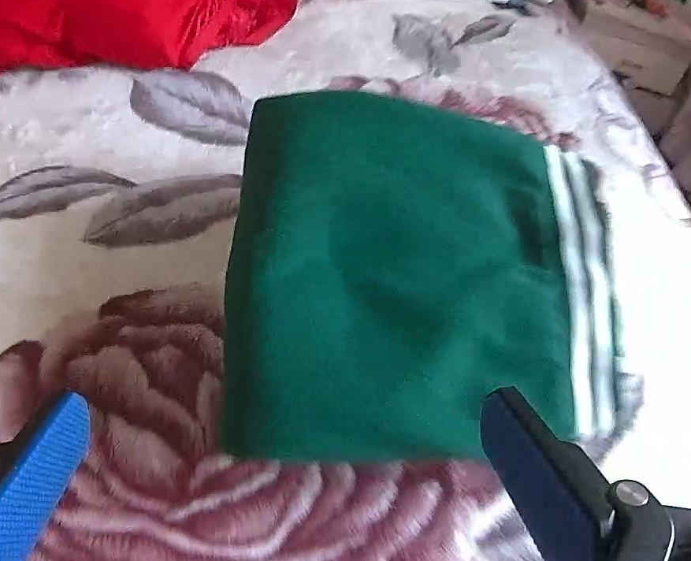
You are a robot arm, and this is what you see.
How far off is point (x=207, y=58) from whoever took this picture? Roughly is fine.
0.61 m
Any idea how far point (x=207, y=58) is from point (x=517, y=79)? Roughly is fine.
0.46 m
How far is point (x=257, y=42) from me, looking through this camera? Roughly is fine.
0.63 m
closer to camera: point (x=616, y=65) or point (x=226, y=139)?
Point (x=226, y=139)
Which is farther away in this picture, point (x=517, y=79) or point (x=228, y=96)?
Point (x=517, y=79)
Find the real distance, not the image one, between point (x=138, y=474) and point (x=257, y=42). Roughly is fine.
0.58 m
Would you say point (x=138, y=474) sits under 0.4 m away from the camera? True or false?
True
